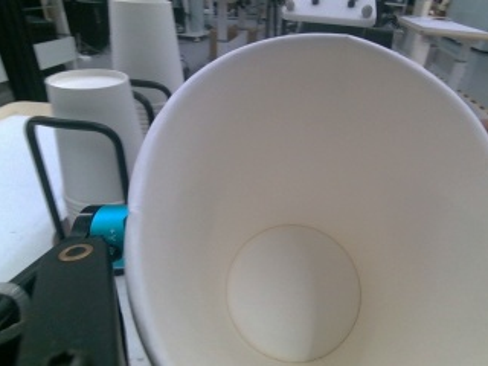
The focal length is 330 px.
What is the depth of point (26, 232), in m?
0.31
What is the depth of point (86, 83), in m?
0.23
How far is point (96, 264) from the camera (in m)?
0.07
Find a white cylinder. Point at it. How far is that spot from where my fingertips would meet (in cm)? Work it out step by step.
Where the fingertips would meet: at (299, 204), depth ≈ 11.4 cm
White cylinder: at (142, 20), depth ≈ 29.1 cm
Ahead = object depth - fingertip depth = 29.1 - 11.4 = 17.7 cm
Right of the fingertips ≈ -12.4 cm
Down from the fingertips ≈ -15.1 cm
Distance = √(ahead² + right² + down²) = √(17.7² + (-12.4)² + (-15.1)²) = 26.4 cm
